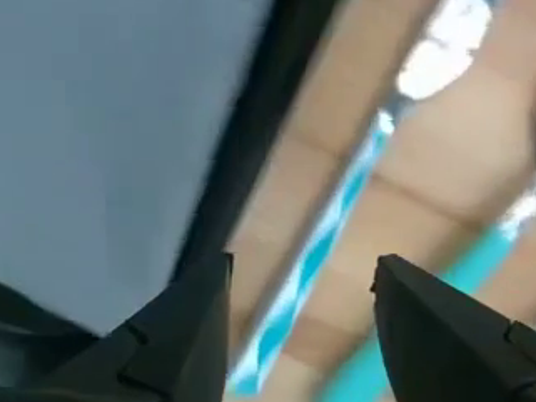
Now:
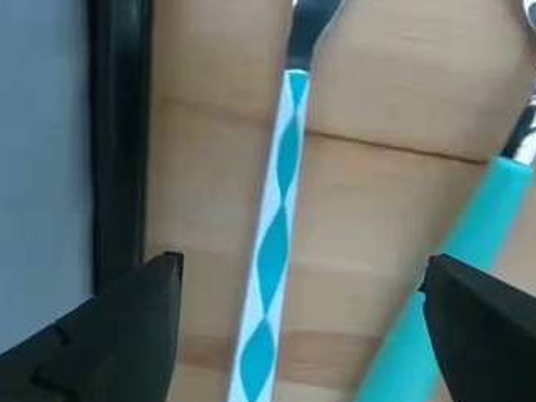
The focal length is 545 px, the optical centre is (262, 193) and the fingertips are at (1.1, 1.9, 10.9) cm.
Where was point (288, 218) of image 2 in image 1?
[337, 233]
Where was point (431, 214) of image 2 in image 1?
[431, 256]
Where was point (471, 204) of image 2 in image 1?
[466, 256]
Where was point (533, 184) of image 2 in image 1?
[511, 254]
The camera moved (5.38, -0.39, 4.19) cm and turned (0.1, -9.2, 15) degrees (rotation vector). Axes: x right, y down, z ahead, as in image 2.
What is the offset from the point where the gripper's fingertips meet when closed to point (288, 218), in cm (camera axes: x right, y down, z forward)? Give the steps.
Match in image 1: (337, 233)
Lens distortion: small
Without the rotation = (337, 233) rotated by (-0.1, 9.2, -15) degrees = (436, 202)
Shift in x = 436 - 288 = 148 px
Pixels from centre = 436 - 262 = 174 px
Depth = (focal length × move right - pixels from centre × move ahead) / shift = (545 × 5.38 - 174 × 4.19) / 148 = (2932.1 - 729.06) / 148 = 2203.04 / 148 = 14.9 cm
Right of the camera = (x - centre x) × depth / focal length = (288 - 262) × 14.9 / 545 = 0.7 cm
Down from the camera = (y - centre y) × depth / focal length = (218 - 193) × 14.9 / 545 = 0.7 cm
From the fingertips = (right, down, depth) - fingertips = (0.7, 0.7, 14.9) - (1.1, 1.9, 10.9) = (-0.4, -1.2, 4.0) cm
Between the fingers? no
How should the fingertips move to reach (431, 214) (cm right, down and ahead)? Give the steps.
Match in image 1: (431, 256)
Lens distortion: small
Without the rotation = (431, 256) rotated by (-0.1, 9.2, -15) degrees = (544, 200)
Shift in x = 544 - 431 = 113 px
Pixels from centre = 544 - 262 = 282 px
Depth = (focal length × move right - pixels from centre × move ahead) / shift = (545 × 5.38 - 282 × 4.19) / 113 = (2932.1 - 1181.58) / 113 = 1750.52 / 113 = 15.5 cm
Right of the camera = (x - centre x) × depth / focal length = (431 - 262) × 15.5 / 545 = 4.8 cm
Down from the camera = (y - centre y) × depth / focal length = (214 - 193) × 15.5 / 545 = 0.6 cm
From the fingertips = (right, down, depth) - fingertips = (4.8, 0.6, 15.5) - (1.1, 1.9, 10.9) = (3.7, -1.3, 4.6) cm
Between the fingers? no
